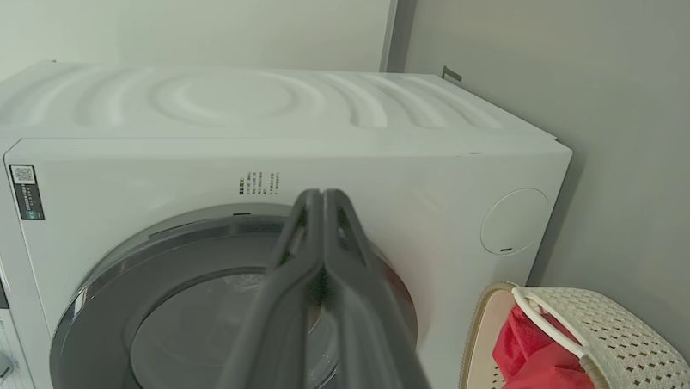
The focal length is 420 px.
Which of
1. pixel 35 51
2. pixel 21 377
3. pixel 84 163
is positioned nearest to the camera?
pixel 84 163

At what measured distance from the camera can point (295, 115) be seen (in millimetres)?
583

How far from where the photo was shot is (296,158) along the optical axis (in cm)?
47.7

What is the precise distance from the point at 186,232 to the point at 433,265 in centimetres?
32.2

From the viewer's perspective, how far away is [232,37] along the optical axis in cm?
98.7

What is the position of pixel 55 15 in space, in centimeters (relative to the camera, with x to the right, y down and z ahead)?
(-64.0, -39.6, 86.7)

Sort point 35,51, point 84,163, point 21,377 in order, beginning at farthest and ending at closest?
point 35,51 → point 21,377 → point 84,163

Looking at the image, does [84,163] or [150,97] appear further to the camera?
[150,97]

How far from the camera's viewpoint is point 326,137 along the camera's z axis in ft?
1.731

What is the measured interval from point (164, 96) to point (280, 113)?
7.24 inches

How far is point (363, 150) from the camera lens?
0.504 meters

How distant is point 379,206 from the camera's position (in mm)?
519

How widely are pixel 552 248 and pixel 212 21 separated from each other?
0.846 meters

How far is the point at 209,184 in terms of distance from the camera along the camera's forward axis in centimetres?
47.4

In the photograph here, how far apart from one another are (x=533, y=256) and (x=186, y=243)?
46.0cm

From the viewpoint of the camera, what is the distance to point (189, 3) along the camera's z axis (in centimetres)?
93.4

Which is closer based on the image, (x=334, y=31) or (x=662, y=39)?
(x=662, y=39)

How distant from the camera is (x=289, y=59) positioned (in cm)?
103.2

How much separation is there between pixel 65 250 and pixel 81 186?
0.296 ft

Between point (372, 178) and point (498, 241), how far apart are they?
0.670ft

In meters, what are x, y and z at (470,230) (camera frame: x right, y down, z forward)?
(0.161, 0.046, 0.560)

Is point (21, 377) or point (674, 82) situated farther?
point (21, 377)

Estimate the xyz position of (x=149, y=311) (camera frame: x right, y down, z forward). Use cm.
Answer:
(-24.4, 14.7, 50.3)
